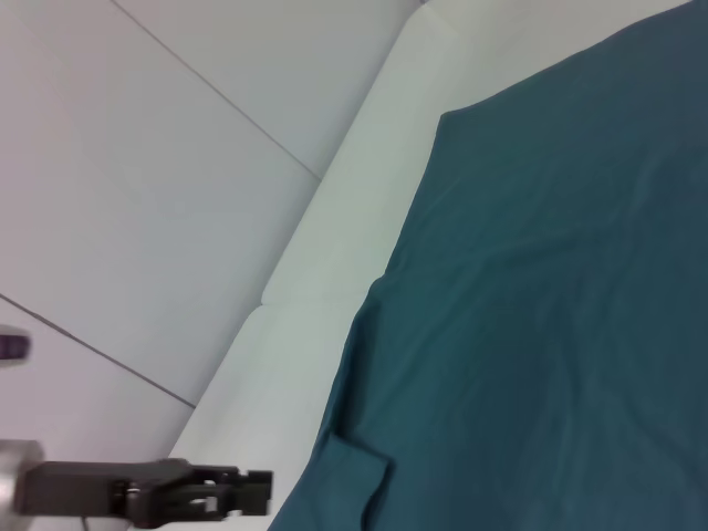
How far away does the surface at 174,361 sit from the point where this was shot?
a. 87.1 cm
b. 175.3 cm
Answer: a
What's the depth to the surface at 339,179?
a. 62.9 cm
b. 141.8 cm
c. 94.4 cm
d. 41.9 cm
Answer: c
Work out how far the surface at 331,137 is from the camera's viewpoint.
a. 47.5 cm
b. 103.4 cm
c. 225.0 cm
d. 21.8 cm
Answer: b
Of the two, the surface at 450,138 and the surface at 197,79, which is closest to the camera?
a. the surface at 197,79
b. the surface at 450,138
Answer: b
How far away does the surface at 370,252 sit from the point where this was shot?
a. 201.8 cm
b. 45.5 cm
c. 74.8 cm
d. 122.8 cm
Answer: c
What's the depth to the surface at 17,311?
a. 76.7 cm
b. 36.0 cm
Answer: a
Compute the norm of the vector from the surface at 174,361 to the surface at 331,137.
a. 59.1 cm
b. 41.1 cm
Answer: b
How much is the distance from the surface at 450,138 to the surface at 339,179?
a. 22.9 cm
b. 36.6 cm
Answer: a
